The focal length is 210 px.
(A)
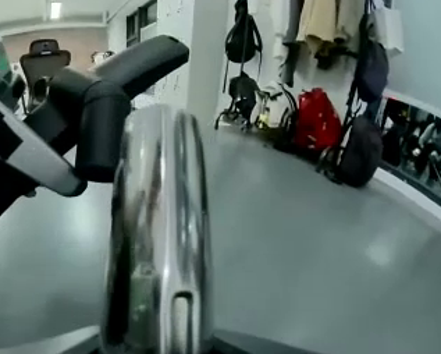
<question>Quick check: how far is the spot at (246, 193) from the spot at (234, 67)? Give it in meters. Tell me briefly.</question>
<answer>Estimated: 1.8 metres.</answer>
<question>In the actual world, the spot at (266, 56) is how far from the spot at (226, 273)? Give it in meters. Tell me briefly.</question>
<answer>2.1 metres or so.</answer>
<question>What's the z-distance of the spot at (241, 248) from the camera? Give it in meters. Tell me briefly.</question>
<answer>Roughly 0.6 metres.</answer>
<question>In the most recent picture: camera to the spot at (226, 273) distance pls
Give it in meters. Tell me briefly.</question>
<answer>0.5 metres, roughly.</answer>
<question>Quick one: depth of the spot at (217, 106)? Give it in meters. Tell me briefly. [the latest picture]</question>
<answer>It's roughly 2.7 metres from the lens.</answer>
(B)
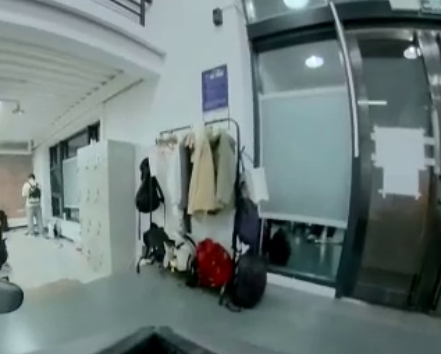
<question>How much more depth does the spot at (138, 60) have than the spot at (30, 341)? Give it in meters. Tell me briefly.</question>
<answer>Something like 1.6 metres.</answer>
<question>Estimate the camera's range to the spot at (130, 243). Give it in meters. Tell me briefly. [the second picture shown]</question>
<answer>Estimated at 2.6 metres.</answer>
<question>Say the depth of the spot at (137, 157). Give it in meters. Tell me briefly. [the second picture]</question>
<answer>2.8 metres.</answer>
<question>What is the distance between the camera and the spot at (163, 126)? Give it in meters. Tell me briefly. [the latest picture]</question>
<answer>Around 2.6 metres.</answer>
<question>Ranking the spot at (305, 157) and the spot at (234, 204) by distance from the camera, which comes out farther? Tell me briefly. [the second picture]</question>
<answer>It would be the spot at (305, 157).</answer>
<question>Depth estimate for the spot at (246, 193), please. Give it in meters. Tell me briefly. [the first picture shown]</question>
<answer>I'd say 0.9 metres.</answer>
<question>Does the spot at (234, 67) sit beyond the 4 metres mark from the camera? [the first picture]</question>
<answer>no</answer>
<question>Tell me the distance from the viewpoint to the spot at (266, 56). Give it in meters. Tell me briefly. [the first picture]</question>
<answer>The depth is 2.0 metres.</answer>
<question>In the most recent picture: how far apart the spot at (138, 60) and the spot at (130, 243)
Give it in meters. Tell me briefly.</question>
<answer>It's about 2.4 metres.</answer>
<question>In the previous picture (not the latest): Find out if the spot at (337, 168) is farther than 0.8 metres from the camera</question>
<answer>yes</answer>
